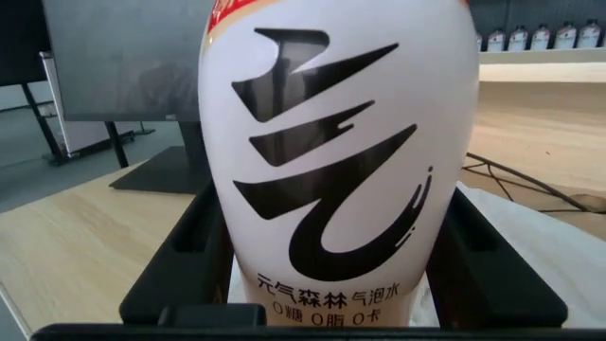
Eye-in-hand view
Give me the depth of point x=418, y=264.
Point x=418, y=264 lies at roughly 8.5 cm from the camera.
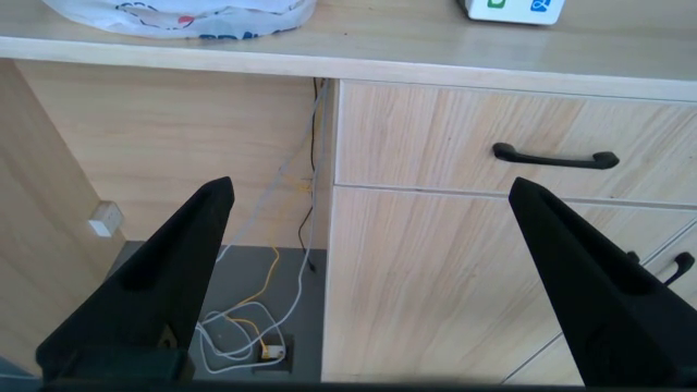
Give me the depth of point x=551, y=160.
Point x=551, y=160 lies at roughly 34.8 cm from the camera.
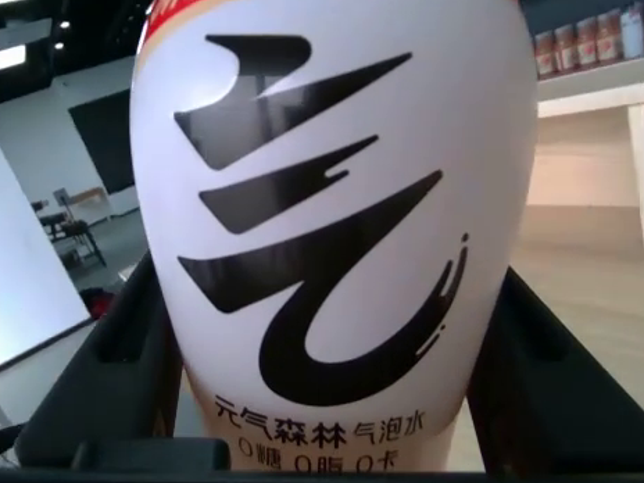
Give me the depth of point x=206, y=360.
Point x=206, y=360 lies at roughly 8.0 cm from the camera.
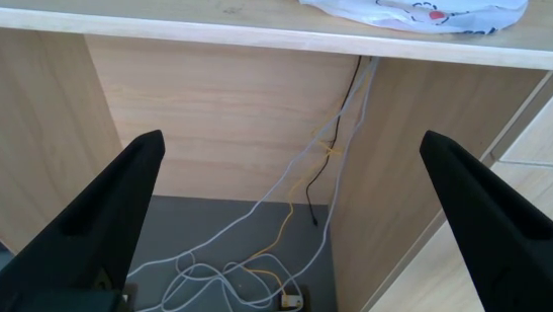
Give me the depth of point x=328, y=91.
Point x=328, y=91 lies at roughly 84.1 cm from the camera.
